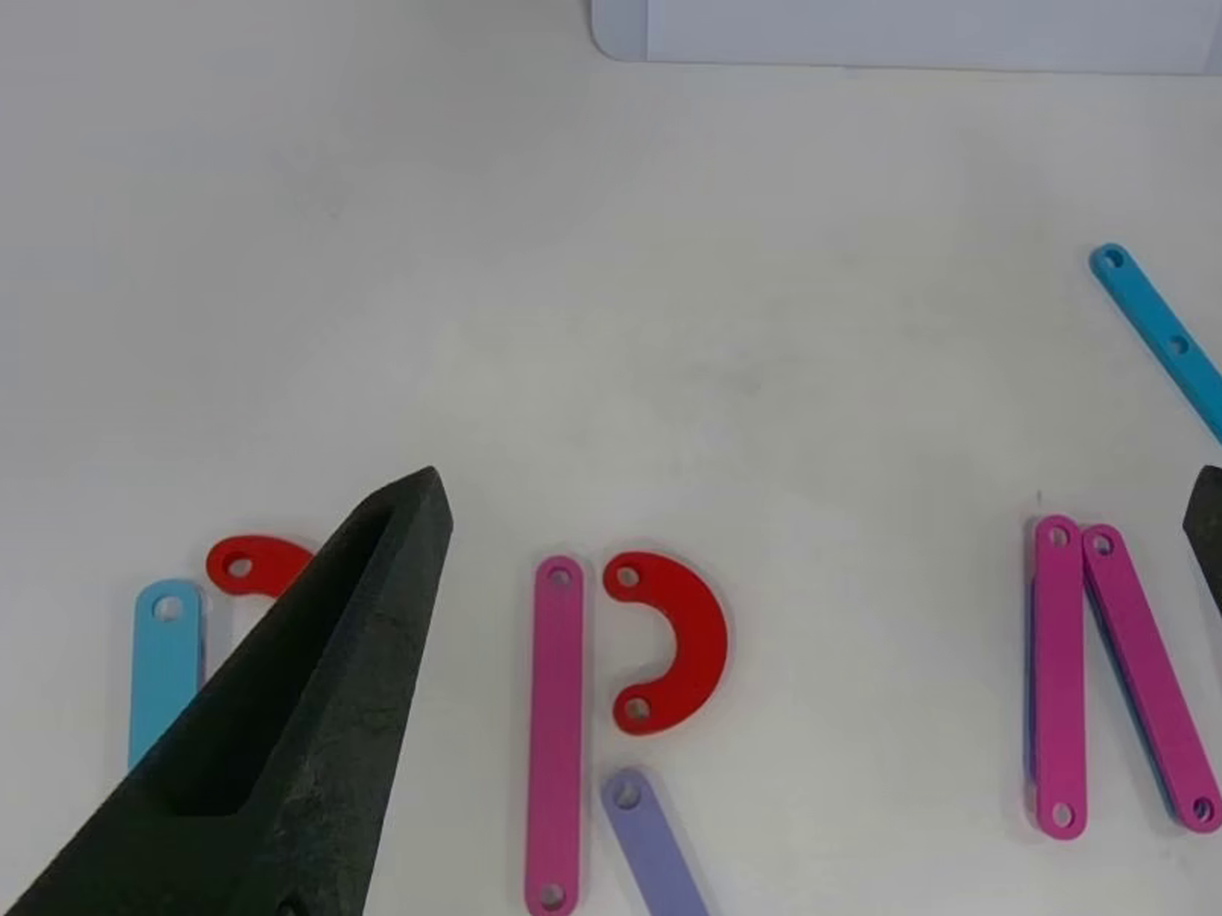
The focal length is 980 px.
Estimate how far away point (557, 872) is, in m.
0.337
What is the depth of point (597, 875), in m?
0.345
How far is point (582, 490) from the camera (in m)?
0.387
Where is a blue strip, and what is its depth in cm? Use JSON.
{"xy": [1218, 405], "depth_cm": 45.2}
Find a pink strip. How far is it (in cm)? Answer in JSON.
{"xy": [1169, 732], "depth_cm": 39.3}
